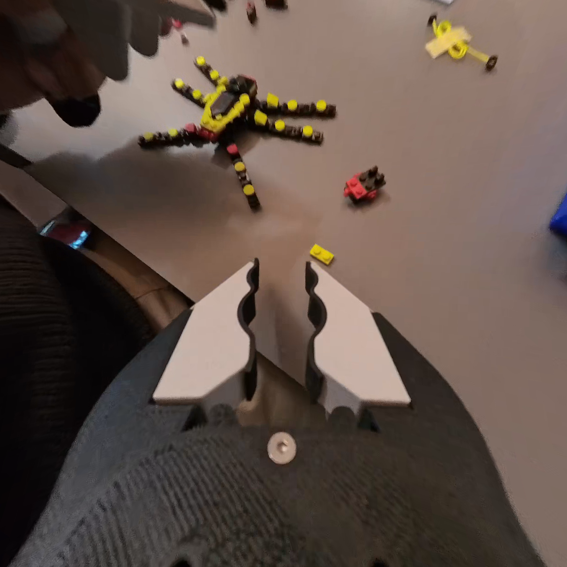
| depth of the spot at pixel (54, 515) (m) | 0.044 |
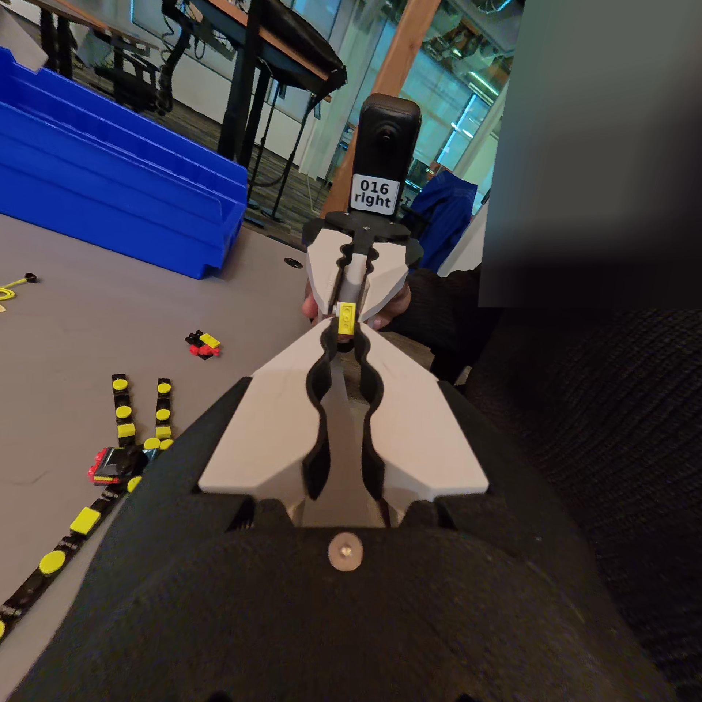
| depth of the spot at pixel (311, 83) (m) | 1.339 |
